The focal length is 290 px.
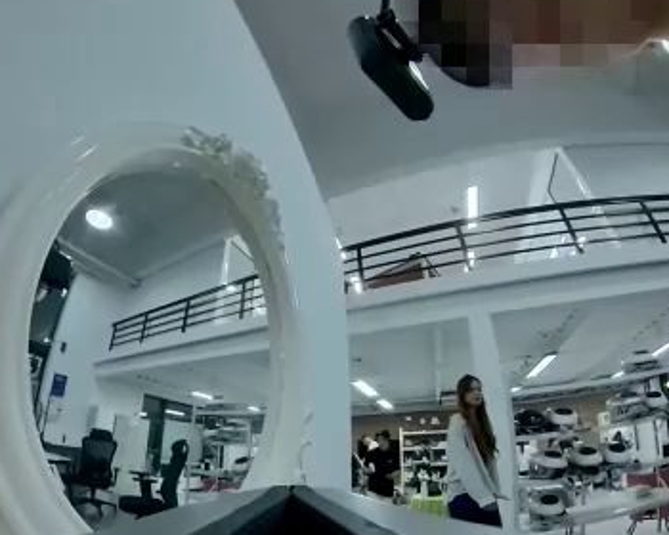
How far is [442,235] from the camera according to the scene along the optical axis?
13.822 feet

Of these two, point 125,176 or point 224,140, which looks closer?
point 125,176

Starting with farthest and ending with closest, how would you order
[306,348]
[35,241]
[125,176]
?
[306,348] → [125,176] → [35,241]

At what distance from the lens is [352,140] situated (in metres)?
4.642

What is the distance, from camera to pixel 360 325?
3.417 meters

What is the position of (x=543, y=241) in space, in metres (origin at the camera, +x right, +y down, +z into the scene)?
(2.935, -0.486, 3.813)

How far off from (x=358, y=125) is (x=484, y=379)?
3.899 m

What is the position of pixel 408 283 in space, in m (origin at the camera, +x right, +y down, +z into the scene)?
(0.869, 0.174, 3.437)

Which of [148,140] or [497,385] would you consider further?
[497,385]

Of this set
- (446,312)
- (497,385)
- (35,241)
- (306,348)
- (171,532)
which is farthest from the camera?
(446,312)

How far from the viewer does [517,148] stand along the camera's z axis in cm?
451.3

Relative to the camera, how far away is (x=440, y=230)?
414.1 cm

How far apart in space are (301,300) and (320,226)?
54.4 centimetres

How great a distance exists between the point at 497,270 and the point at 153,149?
3500 mm

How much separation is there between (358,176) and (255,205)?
4736mm

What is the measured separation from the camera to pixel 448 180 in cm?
509.2

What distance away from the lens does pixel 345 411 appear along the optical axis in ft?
3.215

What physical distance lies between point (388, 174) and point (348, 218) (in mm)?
1099

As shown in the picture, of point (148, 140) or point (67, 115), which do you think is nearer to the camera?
point (67, 115)

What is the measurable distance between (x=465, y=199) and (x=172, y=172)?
5.729m

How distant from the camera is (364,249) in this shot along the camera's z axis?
14.002 feet

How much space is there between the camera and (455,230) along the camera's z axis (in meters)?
4.115

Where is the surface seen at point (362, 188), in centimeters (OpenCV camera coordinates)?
(48.9, -138.2, 515.8)
